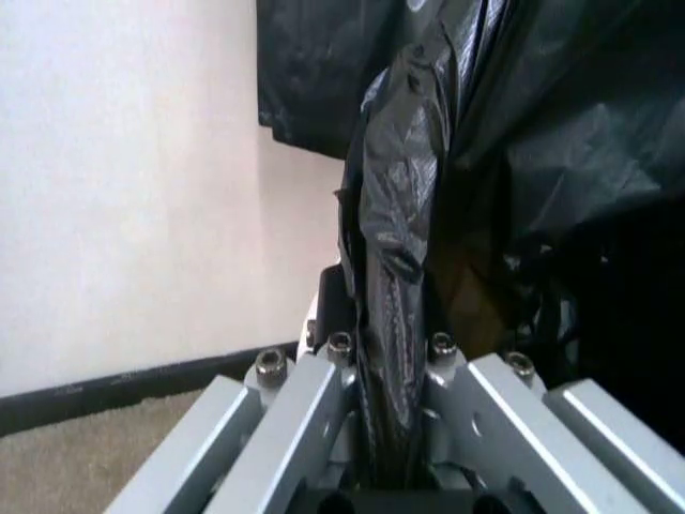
Is the point at (x=41, y=226) more distant from the camera than 57 cm? True or false?
false
Find the distance between the point at (x=419, y=168) and the camera. (in centimetres) Answer in a sentence.
In camera coordinates, the point at (x=419, y=168) has a depth of 9.9 cm.
Tell which is farther away: the point at (x=36, y=194) or the point at (x=339, y=360). Answer in a sentence.
In this photo, of the point at (x=36, y=194) and the point at (x=339, y=360), the more distant one is the point at (x=36, y=194).
